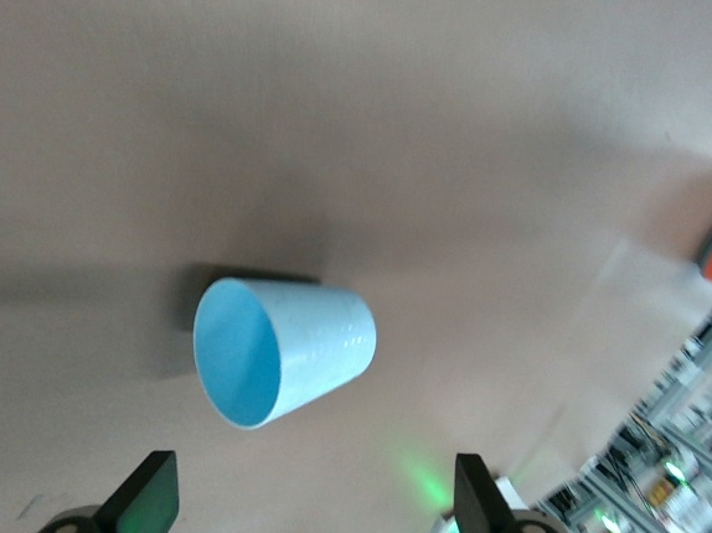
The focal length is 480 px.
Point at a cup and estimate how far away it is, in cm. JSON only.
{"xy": [283, 350], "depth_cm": 22.1}
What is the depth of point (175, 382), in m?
0.279
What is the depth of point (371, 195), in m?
0.284
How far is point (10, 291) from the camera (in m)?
0.198
